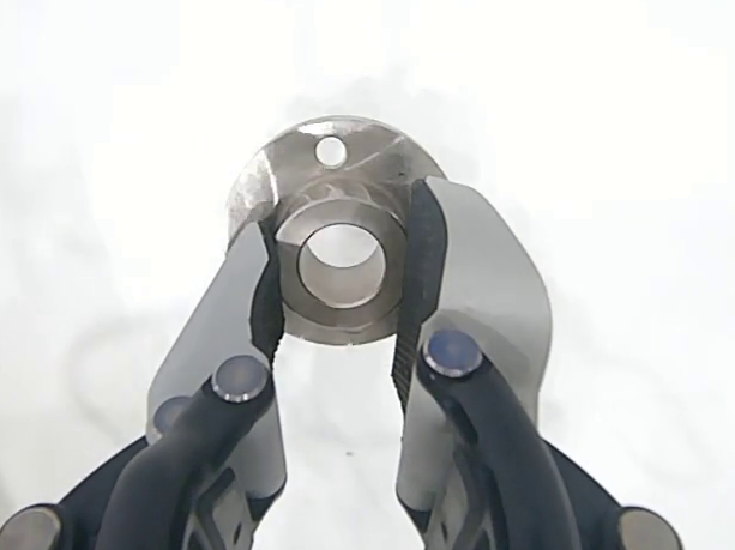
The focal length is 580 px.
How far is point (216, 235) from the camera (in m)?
0.18
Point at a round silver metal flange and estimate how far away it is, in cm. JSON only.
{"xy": [336, 180], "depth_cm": 12.5}
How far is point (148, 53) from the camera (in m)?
0.17
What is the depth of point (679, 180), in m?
0.16
